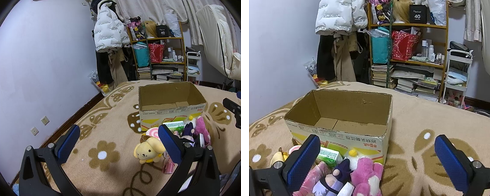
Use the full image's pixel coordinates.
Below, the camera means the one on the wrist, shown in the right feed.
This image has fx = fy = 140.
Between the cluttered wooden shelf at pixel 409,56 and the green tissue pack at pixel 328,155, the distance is 1041 millimeters.
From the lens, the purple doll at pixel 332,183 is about 202 millimeters away.
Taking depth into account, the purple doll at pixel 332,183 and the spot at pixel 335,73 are 1199 millimeters apart.
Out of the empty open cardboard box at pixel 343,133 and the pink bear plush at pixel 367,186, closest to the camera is the pink bear plush.
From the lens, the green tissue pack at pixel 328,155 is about 257 millimeters away.
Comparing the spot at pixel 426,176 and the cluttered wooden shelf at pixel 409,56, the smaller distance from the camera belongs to the spot at pixel 426,176.
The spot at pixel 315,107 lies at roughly 408 millimeters from the camera.
